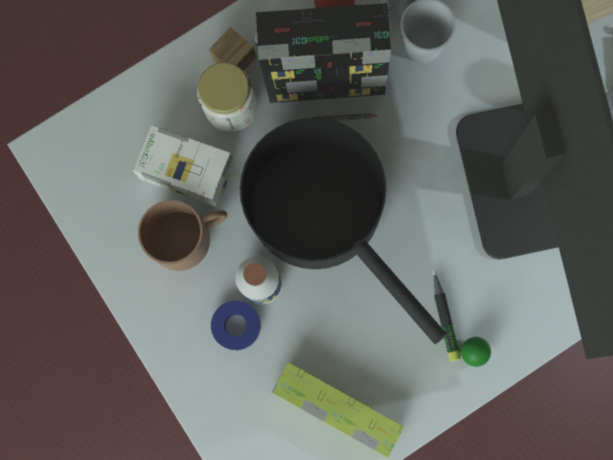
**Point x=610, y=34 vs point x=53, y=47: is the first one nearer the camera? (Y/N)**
Y.

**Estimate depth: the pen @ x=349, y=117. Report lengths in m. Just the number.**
1.52

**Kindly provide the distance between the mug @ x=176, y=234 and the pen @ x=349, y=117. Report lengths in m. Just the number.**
0.31

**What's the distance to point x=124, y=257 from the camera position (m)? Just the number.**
1.51

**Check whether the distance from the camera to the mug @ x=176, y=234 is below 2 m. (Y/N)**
Y.

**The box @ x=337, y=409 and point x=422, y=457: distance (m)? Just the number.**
0.93

